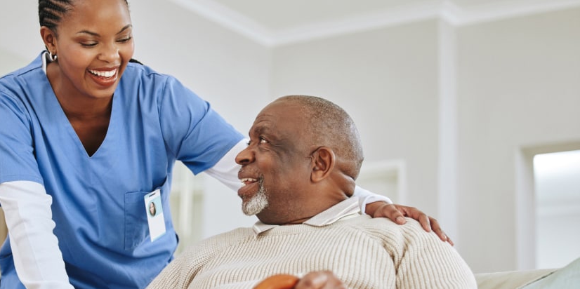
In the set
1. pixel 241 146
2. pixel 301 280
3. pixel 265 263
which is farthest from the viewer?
pixel 241 146

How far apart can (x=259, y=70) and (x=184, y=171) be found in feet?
4.03

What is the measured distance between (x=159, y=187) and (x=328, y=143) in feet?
1.61

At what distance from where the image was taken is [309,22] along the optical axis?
18.8 ft

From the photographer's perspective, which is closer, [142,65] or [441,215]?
[142,65]

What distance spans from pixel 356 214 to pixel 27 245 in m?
0.60

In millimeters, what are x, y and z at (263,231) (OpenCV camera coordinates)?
(-47, 157, 1617)

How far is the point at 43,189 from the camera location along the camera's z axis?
172 cm

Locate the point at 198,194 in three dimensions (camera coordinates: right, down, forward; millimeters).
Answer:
(-510, 279, 5008)

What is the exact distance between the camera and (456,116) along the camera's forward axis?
5524mm

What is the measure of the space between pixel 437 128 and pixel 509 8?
83cm

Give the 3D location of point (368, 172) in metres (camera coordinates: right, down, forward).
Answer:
(0.48, 0.17, 5.56)

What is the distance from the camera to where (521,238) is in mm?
5215

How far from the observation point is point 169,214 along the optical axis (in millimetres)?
2081

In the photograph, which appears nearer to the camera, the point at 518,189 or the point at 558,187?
the point at 518,189

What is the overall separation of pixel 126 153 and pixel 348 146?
1.66 feet

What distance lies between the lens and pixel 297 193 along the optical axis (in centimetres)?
166

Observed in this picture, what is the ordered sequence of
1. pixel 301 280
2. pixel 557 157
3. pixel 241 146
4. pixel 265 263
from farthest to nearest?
pixel 557 157 > pixel 241 146 > pixel 265 263 > pixel 301 280

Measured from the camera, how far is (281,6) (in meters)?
5.49

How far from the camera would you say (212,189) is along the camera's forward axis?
521cm

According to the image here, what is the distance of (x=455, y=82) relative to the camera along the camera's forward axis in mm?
5552

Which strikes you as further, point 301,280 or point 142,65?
point 142,65

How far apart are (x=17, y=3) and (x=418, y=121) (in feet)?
8.03
